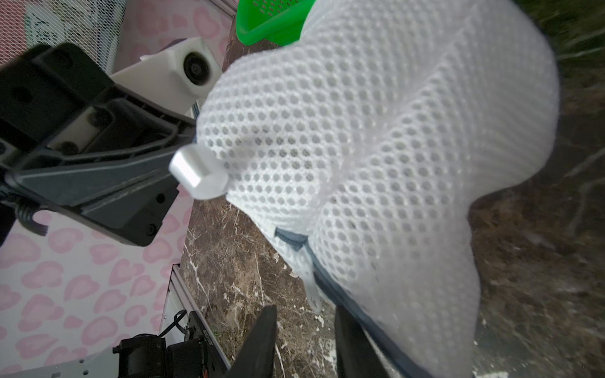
(1) Give the 3D distance separating point (207,20) and point (482,54). Measure in inches.
Solution: That's roughly 30.2 in.
(2) How much distance separates the camera from point (474,17) (inches)?
Solution: Point (474,17) sits about 2.8 in away.
(3) Point (350,16) is it farther from camera than point (266,259)?
Solution: No
